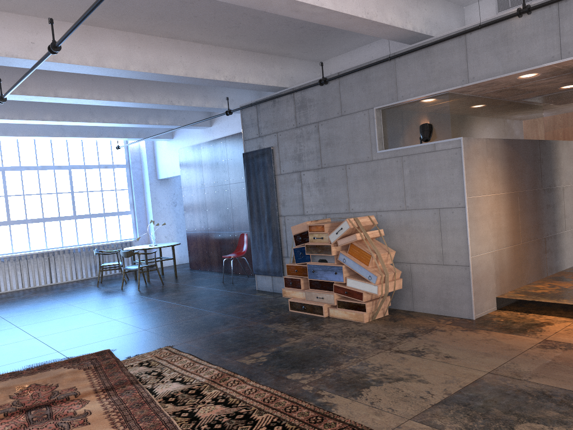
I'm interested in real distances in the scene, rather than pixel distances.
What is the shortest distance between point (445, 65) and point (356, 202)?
2190 millimetres

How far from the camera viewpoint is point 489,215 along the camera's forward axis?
6123mm

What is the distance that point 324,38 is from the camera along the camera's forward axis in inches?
295

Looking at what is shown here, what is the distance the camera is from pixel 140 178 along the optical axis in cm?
1419

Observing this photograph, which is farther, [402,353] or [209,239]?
[209,239]

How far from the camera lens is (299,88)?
24.8 feet

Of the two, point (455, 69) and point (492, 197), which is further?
point (492, 197)

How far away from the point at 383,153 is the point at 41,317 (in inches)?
244

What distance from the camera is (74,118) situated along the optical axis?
9.65m

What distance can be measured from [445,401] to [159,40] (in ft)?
19.1

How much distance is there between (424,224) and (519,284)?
1628mm

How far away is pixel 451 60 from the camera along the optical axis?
5.73 meters

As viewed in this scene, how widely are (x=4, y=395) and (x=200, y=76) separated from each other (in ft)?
15.5

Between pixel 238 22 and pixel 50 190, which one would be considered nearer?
pixel 238 22

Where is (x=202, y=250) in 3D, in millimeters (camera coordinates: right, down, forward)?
(-2642, 623, 12498)

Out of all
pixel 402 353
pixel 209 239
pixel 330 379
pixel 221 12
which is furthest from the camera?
pixel 209 239

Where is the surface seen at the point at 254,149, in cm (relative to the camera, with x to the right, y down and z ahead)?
(-93, -135, 873)

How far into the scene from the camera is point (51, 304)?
374 inches

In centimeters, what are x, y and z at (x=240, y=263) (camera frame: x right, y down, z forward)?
(-143, 82, 1065)

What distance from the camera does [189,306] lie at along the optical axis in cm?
811

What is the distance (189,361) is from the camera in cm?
509

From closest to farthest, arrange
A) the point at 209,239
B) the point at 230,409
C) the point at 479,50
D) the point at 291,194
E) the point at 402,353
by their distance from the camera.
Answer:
1. the point at 230,409
2. the point at 402,353
3. the point at 479,50
4. the point at 291,194
5. the point at 209,239

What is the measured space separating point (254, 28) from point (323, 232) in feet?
9.68
